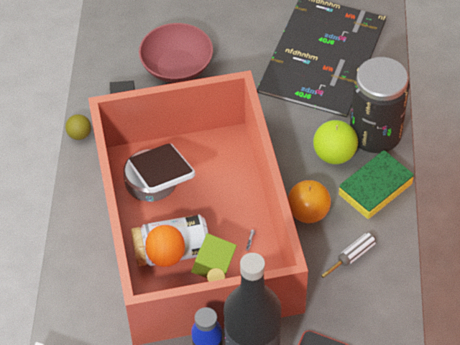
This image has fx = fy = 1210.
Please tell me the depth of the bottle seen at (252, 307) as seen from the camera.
1.56 m
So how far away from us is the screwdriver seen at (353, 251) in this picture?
1.85 m
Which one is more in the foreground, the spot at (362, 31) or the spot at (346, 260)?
the spot at (346, 260)
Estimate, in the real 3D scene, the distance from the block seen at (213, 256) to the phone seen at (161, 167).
0.17 m
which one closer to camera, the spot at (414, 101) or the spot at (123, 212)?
the spot at (123, 212)
